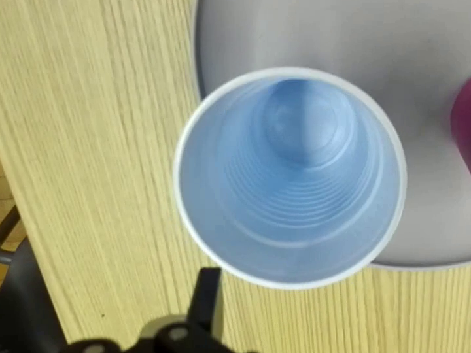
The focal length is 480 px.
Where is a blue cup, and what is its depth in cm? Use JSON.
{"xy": [290, 168], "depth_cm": 30.0}
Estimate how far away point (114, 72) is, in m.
0.299
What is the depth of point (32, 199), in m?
0.346
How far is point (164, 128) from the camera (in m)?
0.310
